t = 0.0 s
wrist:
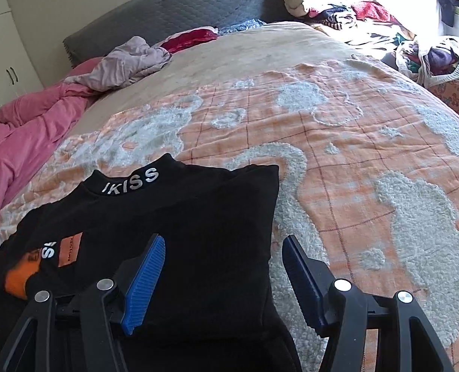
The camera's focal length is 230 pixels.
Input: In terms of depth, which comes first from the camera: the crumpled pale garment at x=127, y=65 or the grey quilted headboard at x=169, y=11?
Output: The crumpled pale garment.
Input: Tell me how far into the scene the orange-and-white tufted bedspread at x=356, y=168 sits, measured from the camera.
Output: 22.0 centimetres.
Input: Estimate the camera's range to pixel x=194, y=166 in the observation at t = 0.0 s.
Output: 28.1 centimetres.
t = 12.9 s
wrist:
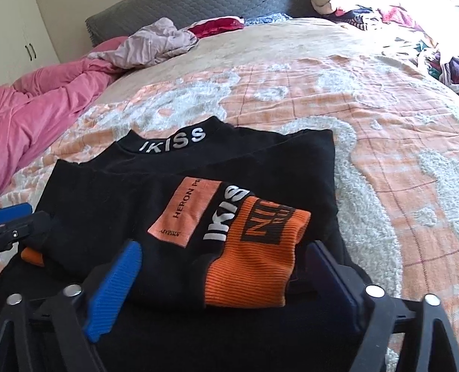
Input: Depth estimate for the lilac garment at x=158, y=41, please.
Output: 92.2 centimetres.
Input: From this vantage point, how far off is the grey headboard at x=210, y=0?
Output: 142.3 centimetres.
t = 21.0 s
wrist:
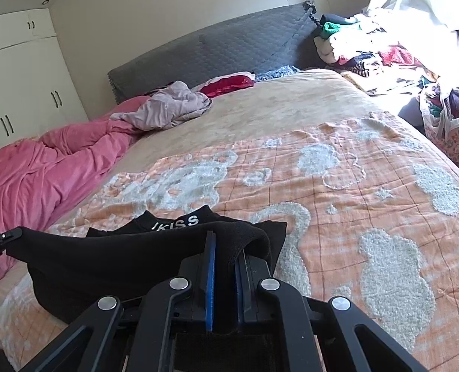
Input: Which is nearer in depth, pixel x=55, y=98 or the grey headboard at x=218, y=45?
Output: The grey headboard at x=218, y=45.
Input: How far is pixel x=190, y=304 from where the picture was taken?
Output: 7.0 centimetres.
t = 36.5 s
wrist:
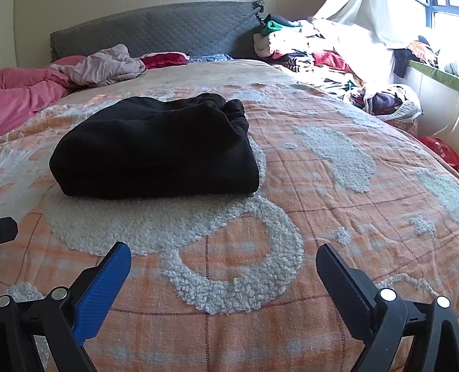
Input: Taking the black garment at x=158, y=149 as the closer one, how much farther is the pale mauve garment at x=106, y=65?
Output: 81.5 centimetres.
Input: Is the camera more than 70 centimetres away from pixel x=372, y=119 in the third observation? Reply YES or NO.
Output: NO.
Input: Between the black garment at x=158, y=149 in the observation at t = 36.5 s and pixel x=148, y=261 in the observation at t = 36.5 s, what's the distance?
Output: 8.4 centimetres.
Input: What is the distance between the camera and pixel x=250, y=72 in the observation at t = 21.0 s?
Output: 178.3 centimetres.
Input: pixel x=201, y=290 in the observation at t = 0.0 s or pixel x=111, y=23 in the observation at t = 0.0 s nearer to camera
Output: Pixel x=201, y=290 in the observation at t = 0.0 s.
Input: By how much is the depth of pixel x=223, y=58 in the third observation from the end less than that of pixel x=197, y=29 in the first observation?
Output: 67.7 centimetres.
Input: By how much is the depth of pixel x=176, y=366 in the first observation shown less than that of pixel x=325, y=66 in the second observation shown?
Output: 31.4 centimetres.
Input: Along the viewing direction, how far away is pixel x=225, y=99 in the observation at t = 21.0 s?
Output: 139.4 centimetres.
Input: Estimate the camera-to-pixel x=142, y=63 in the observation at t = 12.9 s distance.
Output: 94.5 centimetres.
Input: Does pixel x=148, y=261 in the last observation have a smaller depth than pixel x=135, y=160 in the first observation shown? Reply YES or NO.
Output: YES.
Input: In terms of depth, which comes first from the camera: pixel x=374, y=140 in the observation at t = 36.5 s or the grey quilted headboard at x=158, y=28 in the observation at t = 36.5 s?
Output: Pixel x=374, y=140 in the observation at t = 36.5 s.
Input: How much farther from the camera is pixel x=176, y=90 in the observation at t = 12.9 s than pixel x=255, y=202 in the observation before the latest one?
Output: 8.2 centimetres.
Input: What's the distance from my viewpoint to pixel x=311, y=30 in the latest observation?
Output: 143.6 centimetres.
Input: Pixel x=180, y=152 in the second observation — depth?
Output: 27.2 centimetres.
